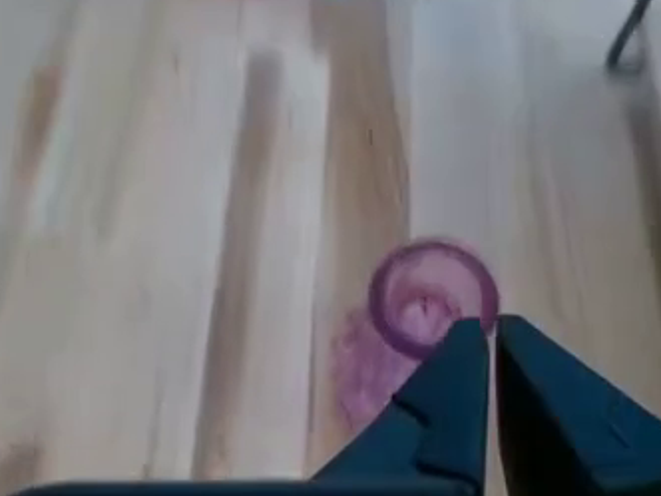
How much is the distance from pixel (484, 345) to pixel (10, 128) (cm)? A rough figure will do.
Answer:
~30 cm
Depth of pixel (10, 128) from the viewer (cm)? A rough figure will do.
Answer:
~33 cm
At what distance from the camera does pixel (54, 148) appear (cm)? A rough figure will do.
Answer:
~32 cm
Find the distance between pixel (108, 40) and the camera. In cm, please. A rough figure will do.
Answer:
~35 cm
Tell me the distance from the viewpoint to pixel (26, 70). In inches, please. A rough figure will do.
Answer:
~13 in
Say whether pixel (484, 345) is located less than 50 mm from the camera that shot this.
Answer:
Nope
